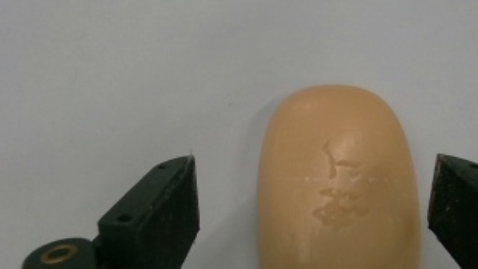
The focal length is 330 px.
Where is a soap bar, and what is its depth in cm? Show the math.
Pixel: (340, 217)
Opposite edges: (258, 210), (417, 210)
Size in pixels = 417 − 258 = 159 px
Actual size ≈ 5.4 cm
Distance from the camera = focal length × actual size / size in pixels = 330 × 5.4 / 159 = 11.2 cm
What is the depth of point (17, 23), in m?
0.180
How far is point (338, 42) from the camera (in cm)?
16.5
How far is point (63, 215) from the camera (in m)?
0.140
